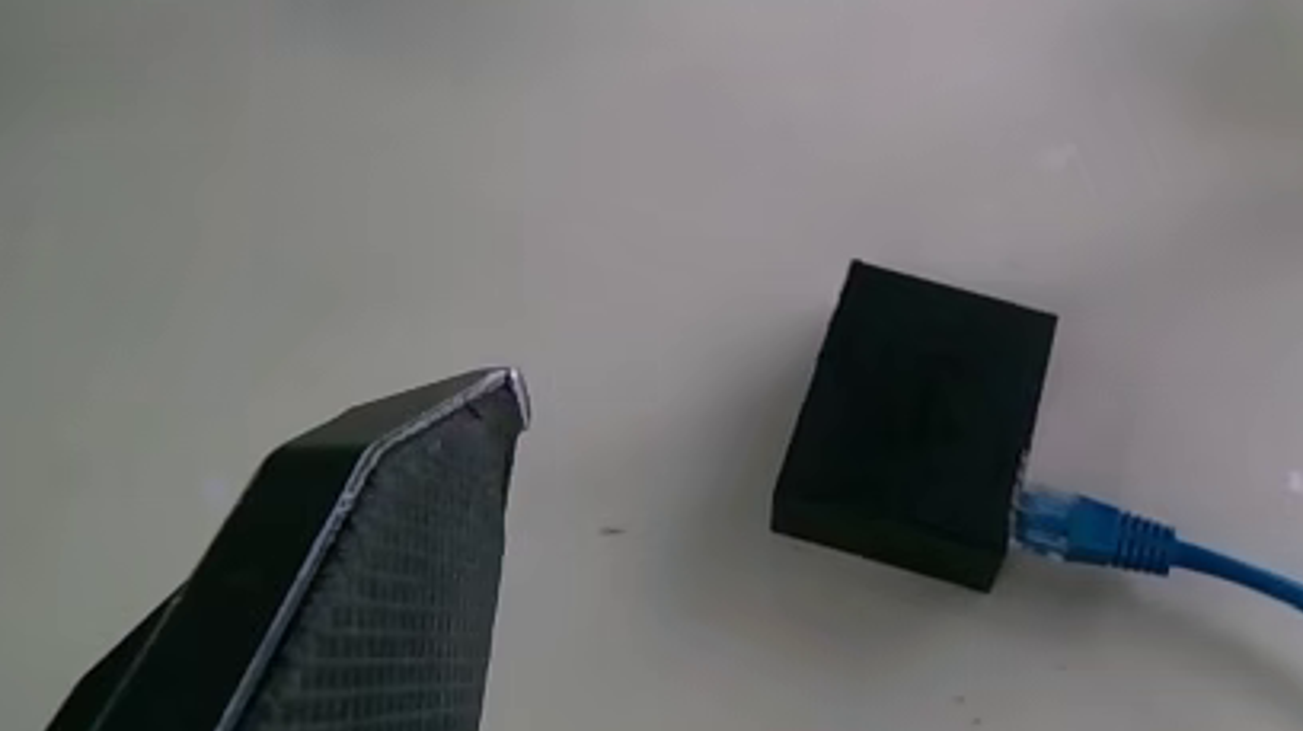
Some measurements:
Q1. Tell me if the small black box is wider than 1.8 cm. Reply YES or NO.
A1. YES

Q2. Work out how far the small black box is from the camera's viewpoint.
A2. 23.7 cm.

